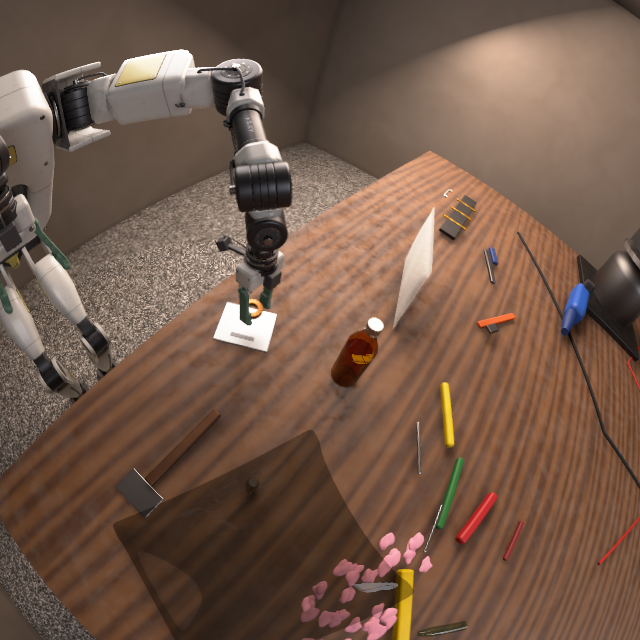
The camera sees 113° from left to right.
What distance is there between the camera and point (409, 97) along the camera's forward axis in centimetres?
237.5

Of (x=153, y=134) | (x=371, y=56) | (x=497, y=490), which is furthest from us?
(x=371, y=56)

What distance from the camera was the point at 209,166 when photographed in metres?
2.408

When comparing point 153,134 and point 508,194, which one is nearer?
point 153,134

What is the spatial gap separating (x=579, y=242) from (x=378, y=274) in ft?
8.219

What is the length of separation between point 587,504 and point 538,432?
13.44 inches

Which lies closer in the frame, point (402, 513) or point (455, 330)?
point (402, 513)

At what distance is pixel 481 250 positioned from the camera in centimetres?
130.6

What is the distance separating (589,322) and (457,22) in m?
2.481

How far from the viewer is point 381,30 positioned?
6.722 ft

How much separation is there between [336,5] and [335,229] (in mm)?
2754

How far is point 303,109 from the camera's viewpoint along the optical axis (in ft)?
9.425

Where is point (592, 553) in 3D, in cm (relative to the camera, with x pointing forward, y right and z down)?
(57.1, 86.4, 74.0)

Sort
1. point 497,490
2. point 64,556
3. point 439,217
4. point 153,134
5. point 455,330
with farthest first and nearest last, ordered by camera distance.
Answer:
point 153,134
point 439,217
point 455,330
point 497,490
point 64,556

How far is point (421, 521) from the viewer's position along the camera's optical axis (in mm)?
604

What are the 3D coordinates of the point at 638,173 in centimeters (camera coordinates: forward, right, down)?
(150.8, 256.7, -118.1)

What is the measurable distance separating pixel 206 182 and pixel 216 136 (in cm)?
40.5

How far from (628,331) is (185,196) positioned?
3.202 m

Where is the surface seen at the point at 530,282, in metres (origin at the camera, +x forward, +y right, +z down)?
(1.276, 0.973, -0.173)

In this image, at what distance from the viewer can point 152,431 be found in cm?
59.7

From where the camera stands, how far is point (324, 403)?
2.405 feet

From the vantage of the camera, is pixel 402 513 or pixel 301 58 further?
pixel 301 58

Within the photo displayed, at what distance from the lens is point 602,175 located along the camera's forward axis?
1.750 m
